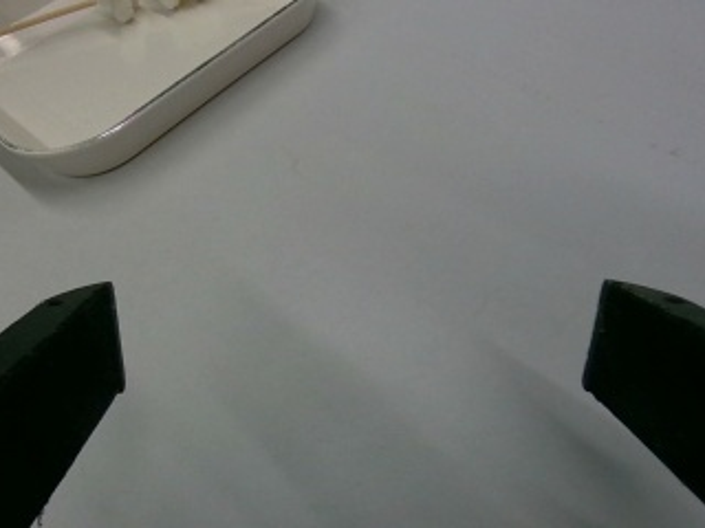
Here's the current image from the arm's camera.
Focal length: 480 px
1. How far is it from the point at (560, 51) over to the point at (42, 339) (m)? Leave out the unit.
0.195
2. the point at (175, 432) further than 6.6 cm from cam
yes
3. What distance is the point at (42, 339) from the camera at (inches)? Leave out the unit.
2.5
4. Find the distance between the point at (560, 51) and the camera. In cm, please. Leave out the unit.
18.6
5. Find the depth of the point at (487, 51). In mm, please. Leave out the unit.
189
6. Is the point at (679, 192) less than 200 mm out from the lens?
yes
